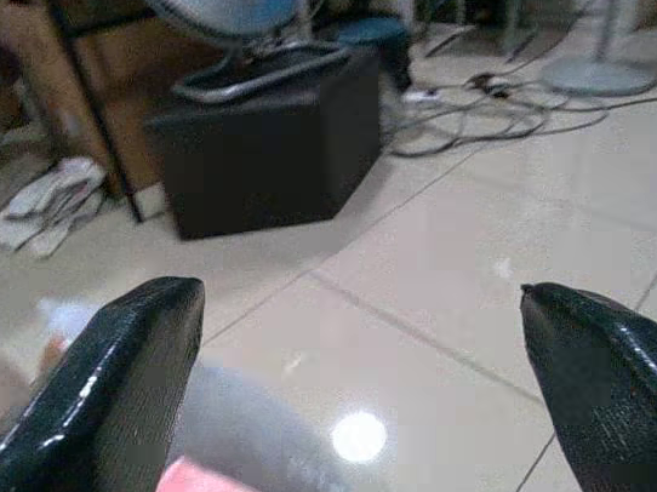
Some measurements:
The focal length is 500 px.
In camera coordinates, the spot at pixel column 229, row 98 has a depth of 95.2 centimetres.
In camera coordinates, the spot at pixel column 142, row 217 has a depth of 120.5 centimetres.
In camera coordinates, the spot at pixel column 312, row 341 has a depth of 85.4 centimetres.
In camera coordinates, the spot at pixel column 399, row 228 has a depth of 107.3 centimetres.
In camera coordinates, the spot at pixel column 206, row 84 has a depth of 103.4 centimetres.
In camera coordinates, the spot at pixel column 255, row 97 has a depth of 96.9 centimetres.
